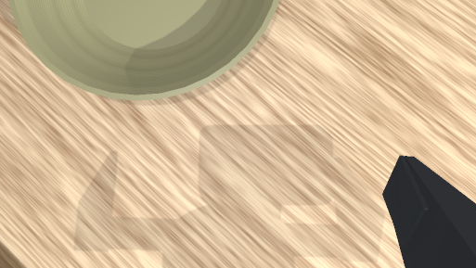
<question>Given the gripper's current pointing direction, how far ahead of the fingertips is point (123,21)?
[1] 14.0cm
[2] 28.3cm
[3] 6.9cm
[4] 3.4cm</question>
<answer>1</answer>
<question>Where does point (123,21) sit laterally compared with the fingertips?
[1] 5.2cm left
[2] 5.2cm right</question>
<answer>1</answer>
